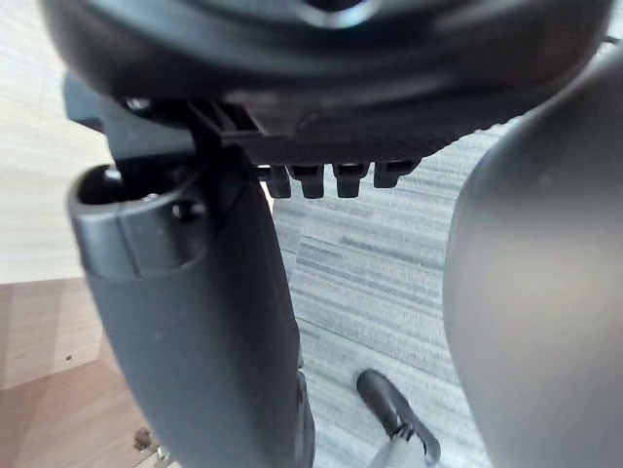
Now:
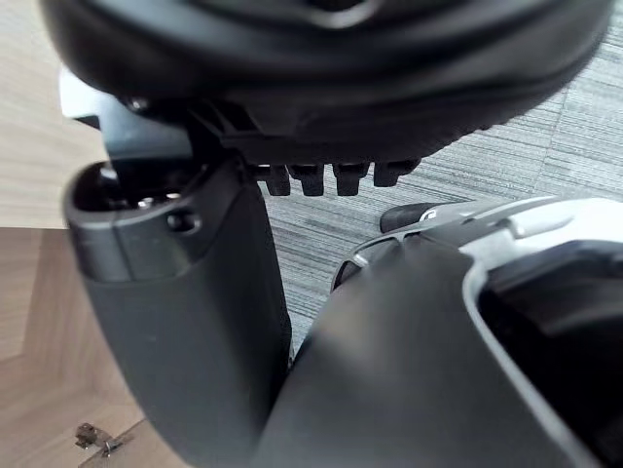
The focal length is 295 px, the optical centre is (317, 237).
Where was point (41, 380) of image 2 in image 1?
[111, 385]
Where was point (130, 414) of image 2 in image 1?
hidden
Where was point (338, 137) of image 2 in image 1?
on the gripper
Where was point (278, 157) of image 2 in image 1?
on the gripper
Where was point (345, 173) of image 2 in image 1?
on the gripper
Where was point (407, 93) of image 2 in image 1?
on the gripper
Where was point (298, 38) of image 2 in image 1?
on the gripper
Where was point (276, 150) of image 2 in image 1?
on the gripper
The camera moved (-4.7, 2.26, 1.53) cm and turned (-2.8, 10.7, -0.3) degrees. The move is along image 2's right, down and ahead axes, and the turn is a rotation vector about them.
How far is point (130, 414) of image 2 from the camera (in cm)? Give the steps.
Match in image 1: hidden, so can't triangulate
Depth by eye ≈ 60.4 cm
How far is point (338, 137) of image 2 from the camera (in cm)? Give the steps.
Match in image 1: it moves with the camera, so can't triangulate
Depth by eye ≈ 6.4 cm
